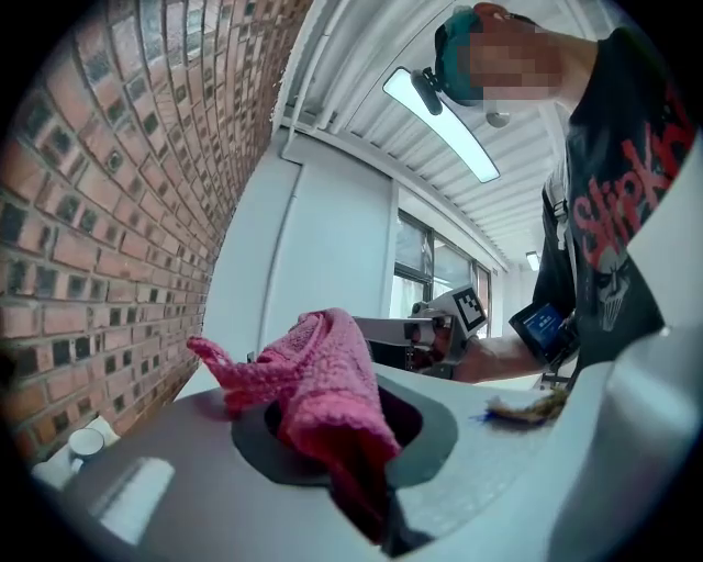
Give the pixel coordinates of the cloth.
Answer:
(326,385)

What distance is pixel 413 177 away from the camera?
1.76 meters

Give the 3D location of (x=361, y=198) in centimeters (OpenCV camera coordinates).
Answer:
(7.3, -77.7, 150.3)

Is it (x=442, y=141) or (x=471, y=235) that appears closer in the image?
(x=442, y=141)

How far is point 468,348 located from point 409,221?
7.735 ft

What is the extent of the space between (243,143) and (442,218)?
242.5cm

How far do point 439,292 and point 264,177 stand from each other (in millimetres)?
2666

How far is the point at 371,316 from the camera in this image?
4.519 ft

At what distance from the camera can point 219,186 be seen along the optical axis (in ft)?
2.07

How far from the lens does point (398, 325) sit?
0.18 meters

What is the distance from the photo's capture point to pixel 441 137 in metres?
0.93

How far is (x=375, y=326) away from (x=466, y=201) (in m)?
2.74

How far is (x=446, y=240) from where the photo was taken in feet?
8.65

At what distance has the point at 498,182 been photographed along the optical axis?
1.54 m

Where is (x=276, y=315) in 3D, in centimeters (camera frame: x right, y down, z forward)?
(-51.9, 24.7, 102.9)

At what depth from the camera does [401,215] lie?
7.095 ft

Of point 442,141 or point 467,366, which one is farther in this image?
point 442,141

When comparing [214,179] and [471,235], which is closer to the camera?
[214,179]
